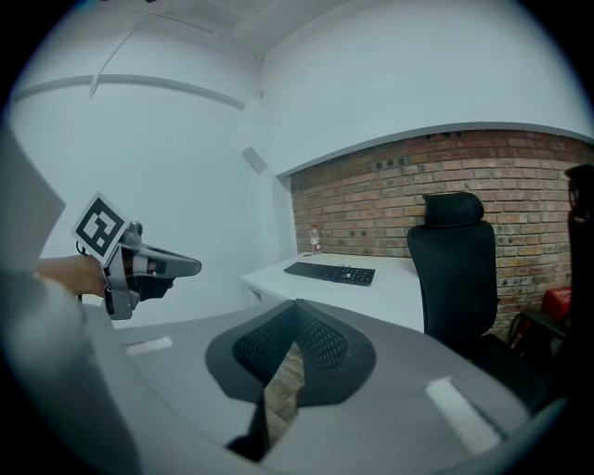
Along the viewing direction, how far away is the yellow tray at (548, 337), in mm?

not found

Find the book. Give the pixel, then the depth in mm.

not visible

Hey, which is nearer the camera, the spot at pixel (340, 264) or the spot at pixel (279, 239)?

the spot at pixel (340, 264)

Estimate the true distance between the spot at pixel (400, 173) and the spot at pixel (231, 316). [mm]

941 mm

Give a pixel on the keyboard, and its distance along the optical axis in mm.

(331, 272), 621 mm

